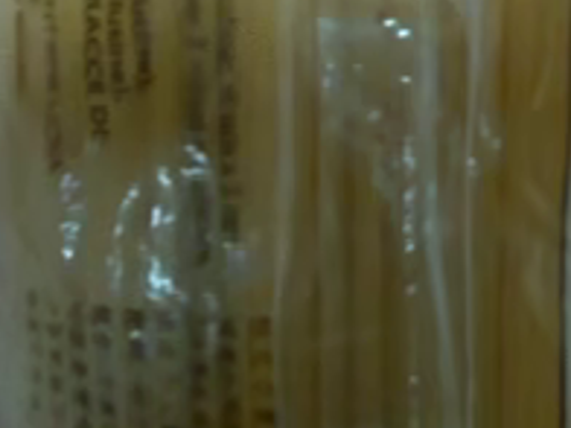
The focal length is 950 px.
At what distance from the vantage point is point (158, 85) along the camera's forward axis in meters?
0.067

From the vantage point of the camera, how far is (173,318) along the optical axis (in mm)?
68

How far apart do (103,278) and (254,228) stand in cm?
1.2

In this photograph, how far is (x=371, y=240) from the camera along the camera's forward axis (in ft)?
0.212

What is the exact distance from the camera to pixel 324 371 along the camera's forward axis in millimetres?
66

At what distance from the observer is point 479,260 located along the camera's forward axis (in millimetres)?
63

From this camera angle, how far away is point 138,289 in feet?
0.227

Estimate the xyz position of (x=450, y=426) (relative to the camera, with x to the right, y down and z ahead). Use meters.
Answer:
(0.011, 0.015, 0.065)

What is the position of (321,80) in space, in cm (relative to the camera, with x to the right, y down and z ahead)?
(0.3, -0.9, 6.4)

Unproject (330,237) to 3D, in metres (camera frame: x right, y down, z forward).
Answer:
(0.003, 0.002, 0.065)

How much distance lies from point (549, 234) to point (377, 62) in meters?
0.016

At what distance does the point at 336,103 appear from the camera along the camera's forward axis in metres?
0.064

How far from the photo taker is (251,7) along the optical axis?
0.211 feet

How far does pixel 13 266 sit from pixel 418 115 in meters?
0.033

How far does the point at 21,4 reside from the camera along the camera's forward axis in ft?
0.237

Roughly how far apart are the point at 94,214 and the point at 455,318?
1.04 inches
